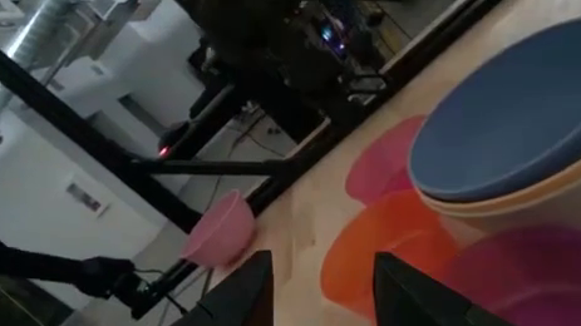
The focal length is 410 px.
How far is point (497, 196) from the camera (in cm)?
22.9
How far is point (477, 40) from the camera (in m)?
0.59
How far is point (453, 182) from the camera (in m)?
0.28
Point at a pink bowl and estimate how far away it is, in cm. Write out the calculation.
Position in the image: (223, 231)
Opposite edges: (197, 262), (248, 204)
Span in pixels = sqrt((248 - 197)^2 + (262 - 204)^2) = 77 px
Actual span: about 13.0 cm
Distance from the camera = focal length * actual span / span in pixels = 410 * 13.0 / 77 = 69.2 cm
